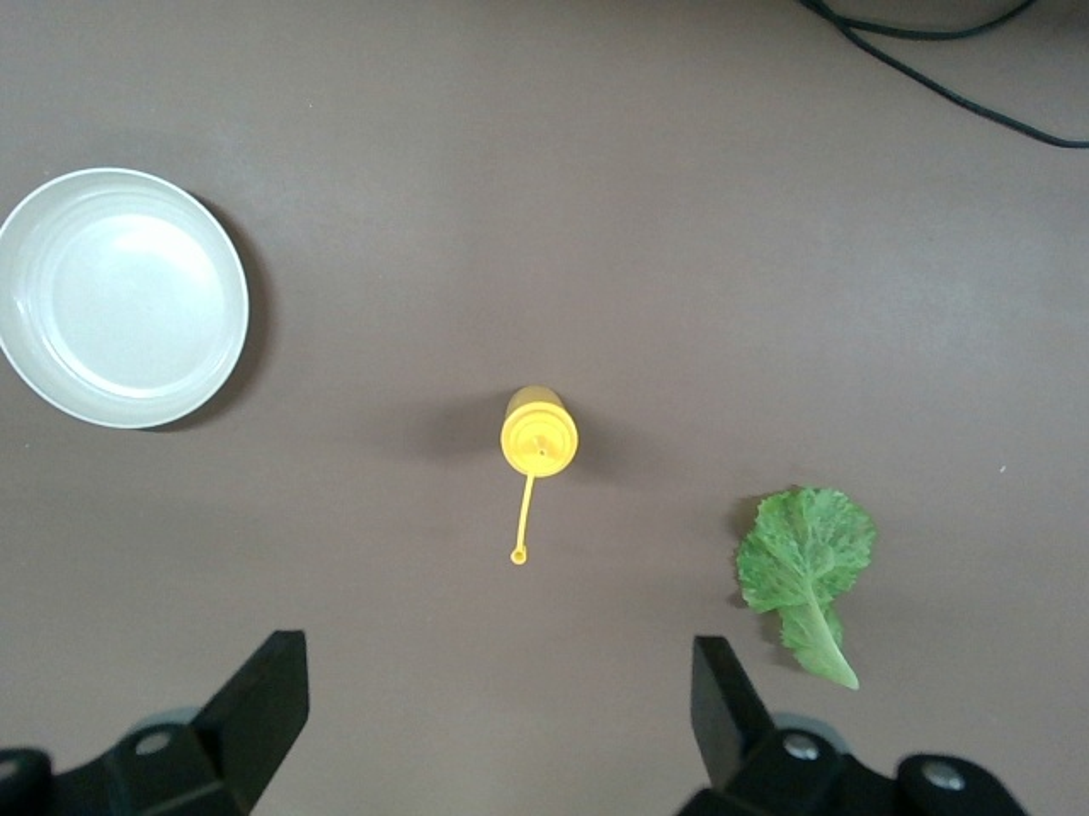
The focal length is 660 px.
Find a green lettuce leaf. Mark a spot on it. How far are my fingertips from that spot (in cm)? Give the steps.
Where the fingertips would meet: at (505, 650), depth ~ 16.4 cm
Green lettuce leaf: at (807, 548), depth ~ 54.9 cm
Ahead = object depth - fingertip depth = 54.9 - 16.4 = 38.5 cm
Right of the fingertips ~ 22.7 cm
Down from the fingertips ~ 5.5 cm
Total distance = sqrt(ahead**2 + right**2 + down**2) = sqrt(38.5**2 + 22.7**2 + 5.5**2) = 45.0 cm
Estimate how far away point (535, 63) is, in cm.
51.5
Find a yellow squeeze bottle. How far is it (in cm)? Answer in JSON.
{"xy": [538, 437], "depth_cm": 39.8}
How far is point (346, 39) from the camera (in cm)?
50.9
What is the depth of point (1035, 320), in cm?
55.0
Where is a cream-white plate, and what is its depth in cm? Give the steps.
Pixel: (123, 279)
Edge pixels: (124, 169), (124, 427)
Span in the image = 427 - 169 = 258 px
Actual span ~ 20.0 cm
Distance = focal length * actual span / span in the image = 660 * 20.0 / 258 = 51.2 cm
